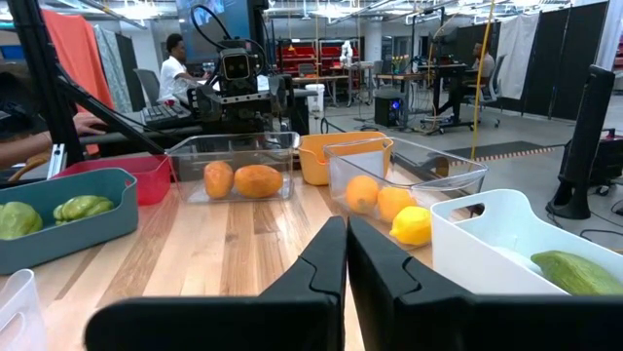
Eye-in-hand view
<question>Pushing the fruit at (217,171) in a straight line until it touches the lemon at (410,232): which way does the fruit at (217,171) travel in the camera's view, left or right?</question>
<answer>right</answer>
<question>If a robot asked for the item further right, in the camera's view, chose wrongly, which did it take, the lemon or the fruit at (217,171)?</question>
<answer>the fruit</answer>
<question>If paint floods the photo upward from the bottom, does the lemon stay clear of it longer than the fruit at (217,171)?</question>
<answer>no</answer>
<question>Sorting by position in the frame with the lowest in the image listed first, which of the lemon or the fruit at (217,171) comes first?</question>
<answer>the lemon</answer>
